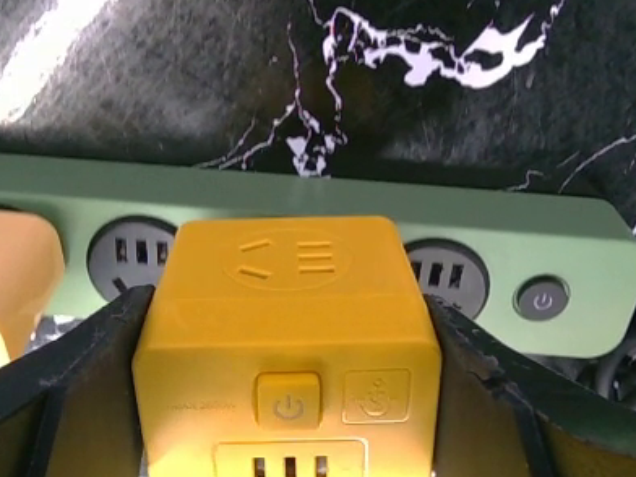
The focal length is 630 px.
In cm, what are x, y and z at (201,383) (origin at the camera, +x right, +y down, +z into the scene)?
(-2.2, 2.7, 11.8)

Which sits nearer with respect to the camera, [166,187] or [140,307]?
[140,307]

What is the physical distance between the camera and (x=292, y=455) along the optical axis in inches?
4.87

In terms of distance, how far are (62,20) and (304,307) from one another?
0.415ft

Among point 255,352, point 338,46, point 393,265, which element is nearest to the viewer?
point 255,352

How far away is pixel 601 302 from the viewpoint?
0.659ft

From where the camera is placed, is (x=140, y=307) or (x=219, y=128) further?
(x=219, y=128)

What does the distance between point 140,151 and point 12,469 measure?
15.3 cm

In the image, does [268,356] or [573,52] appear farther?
[573,52]

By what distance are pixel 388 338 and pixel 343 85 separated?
0.104 m

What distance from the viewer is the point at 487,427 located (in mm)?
97

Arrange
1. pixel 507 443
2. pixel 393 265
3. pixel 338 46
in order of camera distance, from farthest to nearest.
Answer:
pixel 338 46, pixel 393 265, pixel 507 443

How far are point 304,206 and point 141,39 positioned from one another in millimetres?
71

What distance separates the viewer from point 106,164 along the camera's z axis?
0.206 m

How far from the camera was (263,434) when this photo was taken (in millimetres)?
122

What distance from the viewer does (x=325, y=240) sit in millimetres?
145

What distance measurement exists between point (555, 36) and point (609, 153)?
44mm

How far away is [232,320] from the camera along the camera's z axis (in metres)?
0.121

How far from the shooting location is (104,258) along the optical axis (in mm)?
193

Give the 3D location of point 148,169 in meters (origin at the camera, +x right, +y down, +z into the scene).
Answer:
(-0.056, -0.023, 0.205)

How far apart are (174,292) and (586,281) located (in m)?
0.131

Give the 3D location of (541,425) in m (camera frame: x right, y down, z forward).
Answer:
(0.027, 0.023, 0.078)

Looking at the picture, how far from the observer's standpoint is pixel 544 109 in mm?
201
